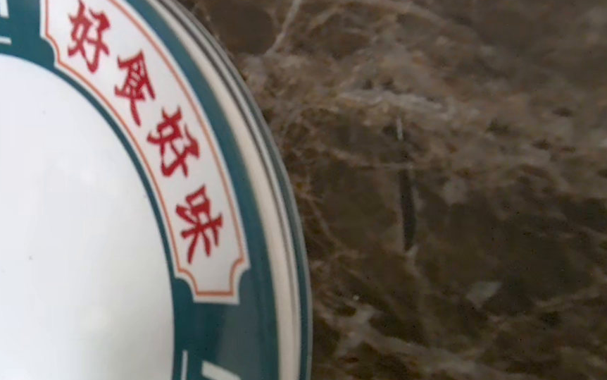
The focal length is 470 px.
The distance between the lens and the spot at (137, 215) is 9.9 cm.
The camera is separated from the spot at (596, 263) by 11.0 cm.
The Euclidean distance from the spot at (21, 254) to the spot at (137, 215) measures 3.6 cm.
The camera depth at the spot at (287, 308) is 8.4 cm.
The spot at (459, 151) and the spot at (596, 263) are 3.1 cm apart.
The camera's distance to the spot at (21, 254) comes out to 10.5 cm.
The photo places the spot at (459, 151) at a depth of 11.5 cm.
